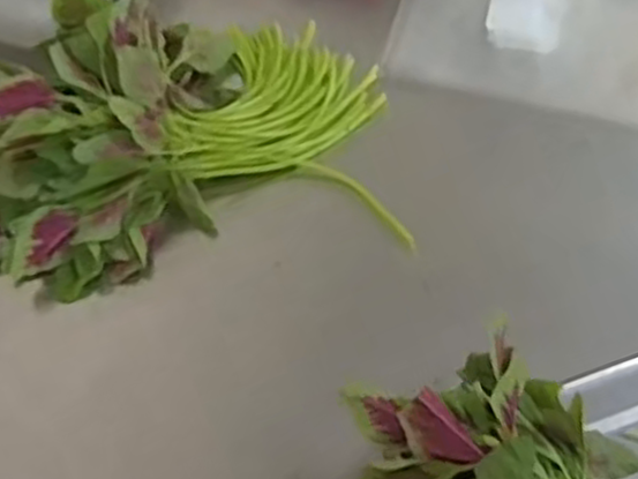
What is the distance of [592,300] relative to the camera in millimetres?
832

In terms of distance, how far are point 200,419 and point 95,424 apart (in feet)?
0.271

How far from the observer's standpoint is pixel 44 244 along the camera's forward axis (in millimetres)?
764

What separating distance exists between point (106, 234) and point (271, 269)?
0.143m

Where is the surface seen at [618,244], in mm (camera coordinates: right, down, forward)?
(298, 4, 828)

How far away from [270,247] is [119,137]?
6.18 inches

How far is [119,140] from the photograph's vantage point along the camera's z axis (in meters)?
0.767

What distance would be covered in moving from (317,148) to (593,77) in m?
0.304

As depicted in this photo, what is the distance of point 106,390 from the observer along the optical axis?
2.366ft

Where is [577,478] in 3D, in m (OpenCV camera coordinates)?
(0.160, 0.148, 0.505)

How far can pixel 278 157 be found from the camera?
2.727 feet

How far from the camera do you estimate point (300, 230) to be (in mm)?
797

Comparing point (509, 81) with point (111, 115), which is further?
point (509, 81)

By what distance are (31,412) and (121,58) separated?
31.7 cm

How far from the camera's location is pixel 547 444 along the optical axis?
509mm

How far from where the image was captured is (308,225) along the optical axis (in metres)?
0.798

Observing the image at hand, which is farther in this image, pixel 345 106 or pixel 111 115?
pixel 345 106

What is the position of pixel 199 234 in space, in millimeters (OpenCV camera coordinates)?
(-110, -2, 818)

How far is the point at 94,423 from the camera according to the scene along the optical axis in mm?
703

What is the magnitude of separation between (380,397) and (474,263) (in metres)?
0.223
